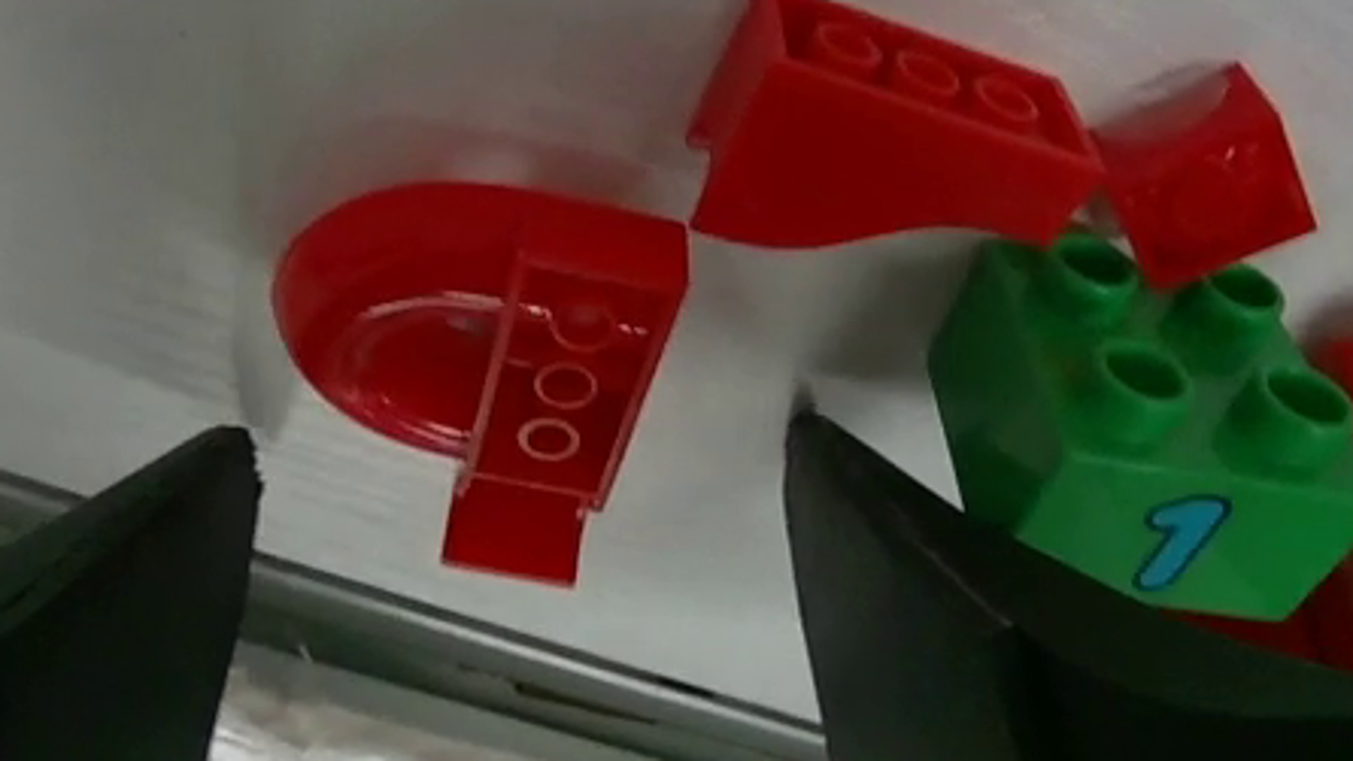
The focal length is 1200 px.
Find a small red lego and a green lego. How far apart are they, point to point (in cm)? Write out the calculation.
Small red lego: pixel (1205, 189), depth: about 11.6 cm
Green lego: pixel (1151, 435), depth: about 10.8 cm
Difference across the image: about 2.5 cm
Depth difference = 11.6 - 10.8 = 0.8 cm
Distance = sqrt(difference across the image^2 + depth difference^2) = sqrt(2.5^2 + 0.8^2) = 2.6 cm
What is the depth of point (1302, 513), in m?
0.110
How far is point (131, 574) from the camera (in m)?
0.104
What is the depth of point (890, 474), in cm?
11.8
